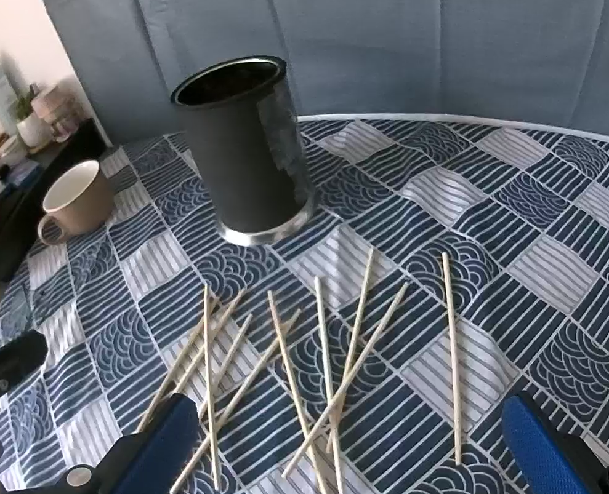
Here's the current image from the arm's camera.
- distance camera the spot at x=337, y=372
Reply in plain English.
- I'd estimate 28.6 centimetres.
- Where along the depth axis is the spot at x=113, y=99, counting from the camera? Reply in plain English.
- About 57.1 centimetres.
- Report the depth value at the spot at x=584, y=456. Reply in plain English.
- About 6.0 centimetres.
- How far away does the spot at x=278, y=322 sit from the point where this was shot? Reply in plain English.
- That's 31.6 centimetres.
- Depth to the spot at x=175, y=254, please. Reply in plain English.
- It's about 40.8 centimetres away.
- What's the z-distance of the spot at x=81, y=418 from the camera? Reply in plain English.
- 29.4 centimetres or so.
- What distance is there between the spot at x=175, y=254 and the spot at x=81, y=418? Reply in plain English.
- Around 20.4 centimetres, point to point.
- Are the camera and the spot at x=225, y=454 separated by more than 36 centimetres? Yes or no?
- no
